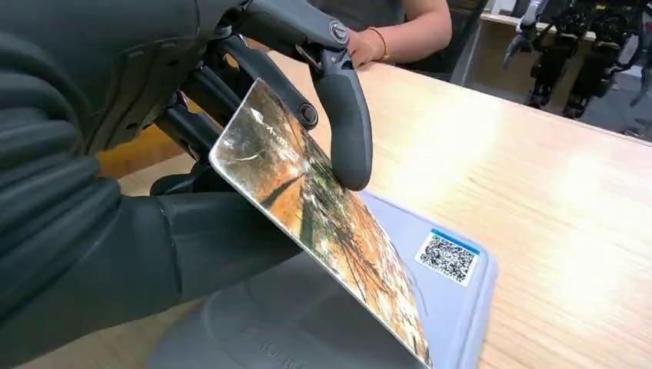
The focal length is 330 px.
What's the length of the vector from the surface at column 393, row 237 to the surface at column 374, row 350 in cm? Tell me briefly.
Around 5.2 cm, point to point.
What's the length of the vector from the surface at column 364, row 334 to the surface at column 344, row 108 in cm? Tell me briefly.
Around 8.5 cm, point to point.
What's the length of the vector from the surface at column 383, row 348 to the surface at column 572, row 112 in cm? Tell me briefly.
Around 184.4 cm, point to point.
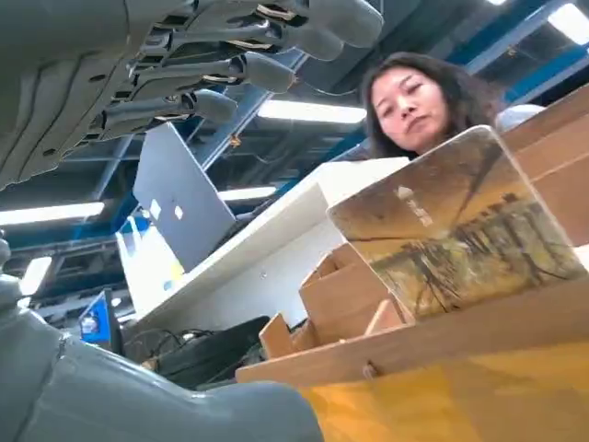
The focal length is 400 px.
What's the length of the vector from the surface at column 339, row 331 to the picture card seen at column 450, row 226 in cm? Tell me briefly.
Around 15.7 cm, point to point.
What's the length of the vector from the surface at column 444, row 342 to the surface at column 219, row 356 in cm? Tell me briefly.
Around 75.1 cm, point to point.
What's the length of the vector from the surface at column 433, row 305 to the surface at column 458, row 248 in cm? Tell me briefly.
Around 2.5 cm, point to point.
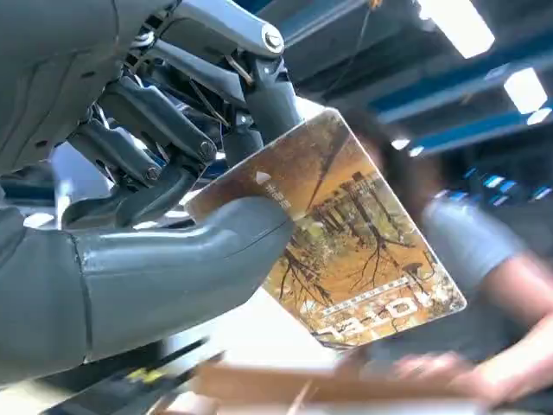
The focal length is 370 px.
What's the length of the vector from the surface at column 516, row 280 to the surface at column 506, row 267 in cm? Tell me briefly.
Around 2.3 cm, point to point.
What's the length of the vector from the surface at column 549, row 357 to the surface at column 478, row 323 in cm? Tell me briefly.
Around 14.5 cm, point to point.
